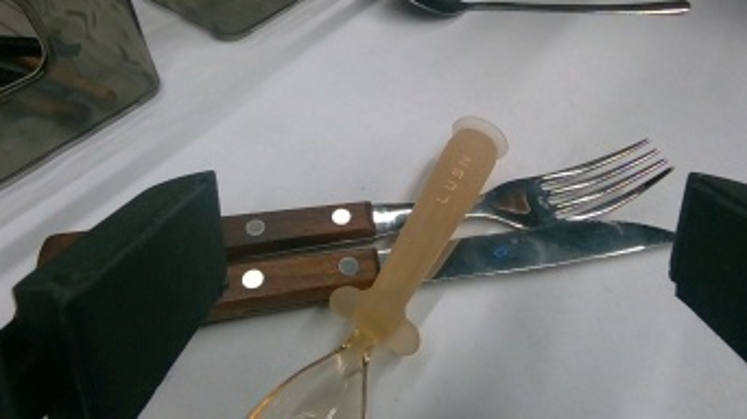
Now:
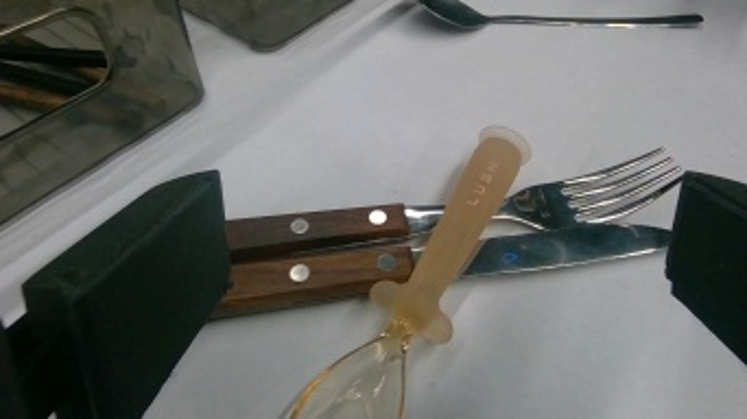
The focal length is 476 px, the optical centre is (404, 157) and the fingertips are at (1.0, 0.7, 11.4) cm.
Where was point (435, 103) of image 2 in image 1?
[409, 94]
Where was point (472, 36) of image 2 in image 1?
[450, 23]
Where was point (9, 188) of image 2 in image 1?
out of view
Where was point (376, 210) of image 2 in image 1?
[340, 209]
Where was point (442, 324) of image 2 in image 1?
[408, 332]
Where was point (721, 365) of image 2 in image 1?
[710, 371]
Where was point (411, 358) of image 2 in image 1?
[373, 372]
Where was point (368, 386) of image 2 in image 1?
[326, 402]
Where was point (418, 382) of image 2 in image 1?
[380, 398]
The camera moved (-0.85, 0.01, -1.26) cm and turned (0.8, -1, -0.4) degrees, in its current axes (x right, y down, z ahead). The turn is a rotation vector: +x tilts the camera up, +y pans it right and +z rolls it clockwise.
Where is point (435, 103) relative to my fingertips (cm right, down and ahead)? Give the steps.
Match in image 1: (409, 94)
Lens distortion: small
With the camera's turn undone = (409, 94) rotated by (-0.8, 1, 0.4) degrees = (418, 101)
Parallax in x = 418 - 435 = -17 px
Pixels from centre = 418 - 404 = 14 px
Depth = (focal length · move right - pixels from centre · move ahead) / parallax = (476 · (-0.85) - 14 · (-1.26)) / (-17) = (-404.6 - (-17.64)) / (-17) = -386.96 / (-17) = 22.8 cm
Right of the camera = (x - centre x) · depth / focal length = (435 - 404) · 22.8 / 476 = 1.5 cm
Down from the camera = (y - centre y) · depth / focal length = (103 - 157) · 22.8 / 476 = -2.6 cm
From the fingertips = (right, down, depth) - fingertips = (1.5, -2.6, 22.8) - (1.0, 0.7, 11.4) = (0.5, -3.3, 11.4) cm
If I closed now, would that point be between the fingertips? no
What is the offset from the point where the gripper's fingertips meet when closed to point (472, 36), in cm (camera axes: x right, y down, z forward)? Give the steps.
Match in image 1: (450, 23)
Lens distortion: small
With the camera's turn undone = (450, 23) rotated by (-0.8, 1, 0.4) degrees = (459, 30)
Parallax in x = 459 - 472 = -13 px
Pixels from centre = 459 - 404 = 55 px
Depth = (focal length · move right - pixels from centre · move ahead) / parallax = (476 · (-0.85) - 55 · (-1.26)) / (-13) = (-404.6 - (-69.3)) / (-13) = -335.3 / (-13) = 25.8 cm
Right of the camera = (x - centre x) · depth / focal length = (472 - 404) · 25.8 / 476 = 3.7 cm
Down from the camera = (y - centre y) · depth / focal length = (36 - 157) · 25.8 / 476 = -6.6 cm
From the fingertips = (right, down, depth) - fingertips = (3.7, -6.6, 25.8) - (1.0, 0.7, 11.4) = (2.7, -7.3, 14.4) cm
If I closed now, would that point be between the fingertips? no
